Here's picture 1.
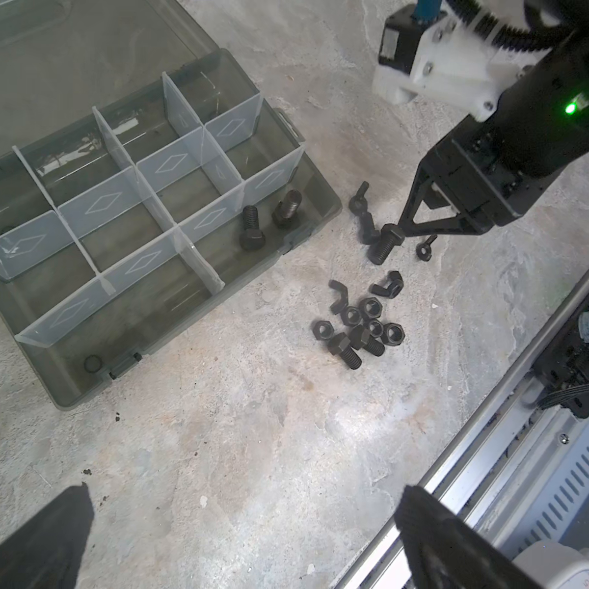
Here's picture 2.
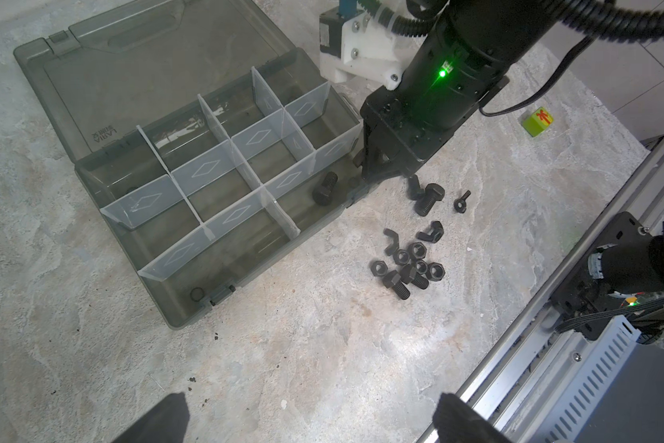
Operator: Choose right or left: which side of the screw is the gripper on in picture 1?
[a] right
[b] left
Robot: b
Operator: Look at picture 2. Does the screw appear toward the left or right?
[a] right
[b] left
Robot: a
